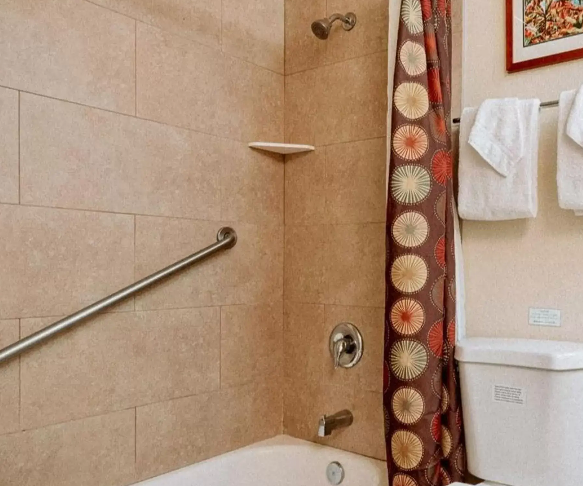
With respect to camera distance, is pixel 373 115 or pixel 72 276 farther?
pixel 373 115

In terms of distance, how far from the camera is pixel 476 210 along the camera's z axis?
172 centimetres

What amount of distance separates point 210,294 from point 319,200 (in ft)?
1.78

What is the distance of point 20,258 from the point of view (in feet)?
5.04

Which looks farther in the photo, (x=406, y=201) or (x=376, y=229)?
(x=376, y=229)

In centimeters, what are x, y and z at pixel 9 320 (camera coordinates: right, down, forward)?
(-72, 20, 151)

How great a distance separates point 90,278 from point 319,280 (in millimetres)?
837

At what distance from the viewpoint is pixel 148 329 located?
181 cm

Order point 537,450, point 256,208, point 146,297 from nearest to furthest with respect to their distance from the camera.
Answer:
point 537,450 → point 146,297 → point 256,208

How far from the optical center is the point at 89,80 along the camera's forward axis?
1.70 metres

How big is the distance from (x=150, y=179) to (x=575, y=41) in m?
1.33

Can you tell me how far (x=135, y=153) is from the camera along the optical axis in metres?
1.80

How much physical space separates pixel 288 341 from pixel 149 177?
847mm

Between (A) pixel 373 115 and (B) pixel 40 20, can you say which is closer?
(B) pixel 40 20

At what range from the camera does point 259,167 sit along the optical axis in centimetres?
219

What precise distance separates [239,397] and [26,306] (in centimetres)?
84

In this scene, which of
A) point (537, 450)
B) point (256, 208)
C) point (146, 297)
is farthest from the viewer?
point (256, 208)

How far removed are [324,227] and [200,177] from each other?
494 millimetres

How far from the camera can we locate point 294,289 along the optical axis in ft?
7.35

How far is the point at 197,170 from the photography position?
1.97 metres

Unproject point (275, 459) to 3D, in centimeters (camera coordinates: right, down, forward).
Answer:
(-5, 79, 206)

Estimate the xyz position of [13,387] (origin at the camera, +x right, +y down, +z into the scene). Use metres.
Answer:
(-0.71, 0.37, 1.51)

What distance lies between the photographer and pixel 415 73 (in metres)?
1.68
